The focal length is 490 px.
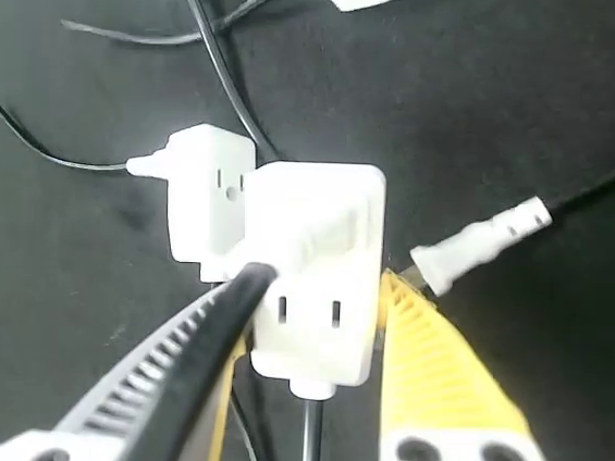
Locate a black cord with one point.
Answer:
[595,184]

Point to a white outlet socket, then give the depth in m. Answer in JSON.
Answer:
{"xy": [318, 325], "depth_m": 0.119}

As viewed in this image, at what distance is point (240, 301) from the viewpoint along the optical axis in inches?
4.10

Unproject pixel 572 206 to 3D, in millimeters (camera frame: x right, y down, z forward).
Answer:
(80, -7, 153)

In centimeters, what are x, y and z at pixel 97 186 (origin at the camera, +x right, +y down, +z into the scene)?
(-10.4, -2.2, 24.2)

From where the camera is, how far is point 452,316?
0.541 ft

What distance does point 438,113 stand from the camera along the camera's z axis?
172mm

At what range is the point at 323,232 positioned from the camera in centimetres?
11.3

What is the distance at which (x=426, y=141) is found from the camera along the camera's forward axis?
0.568 ft

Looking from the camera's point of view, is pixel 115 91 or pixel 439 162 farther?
pixel 115 91

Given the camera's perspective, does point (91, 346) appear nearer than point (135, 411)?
No

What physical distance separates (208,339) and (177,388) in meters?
0.01

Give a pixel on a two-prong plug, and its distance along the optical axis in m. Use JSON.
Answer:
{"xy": [477, 246], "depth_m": 0.153}

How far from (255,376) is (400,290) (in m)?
0.09

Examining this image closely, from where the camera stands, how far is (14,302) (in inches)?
10.30

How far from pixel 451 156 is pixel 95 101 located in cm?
18.0

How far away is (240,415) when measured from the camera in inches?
7.44

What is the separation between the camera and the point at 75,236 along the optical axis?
24.6 cm

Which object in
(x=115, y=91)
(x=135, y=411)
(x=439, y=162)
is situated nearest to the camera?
(x=135, y=411)

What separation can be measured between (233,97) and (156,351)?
0.14 meters
